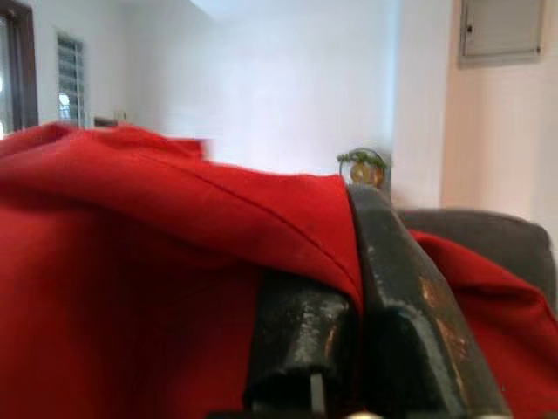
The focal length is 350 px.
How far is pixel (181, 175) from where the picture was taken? 6.6 cm.
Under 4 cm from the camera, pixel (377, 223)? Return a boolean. False
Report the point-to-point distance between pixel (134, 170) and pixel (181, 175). 0.9 cm.
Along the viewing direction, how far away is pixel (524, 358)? 9.7 cm.
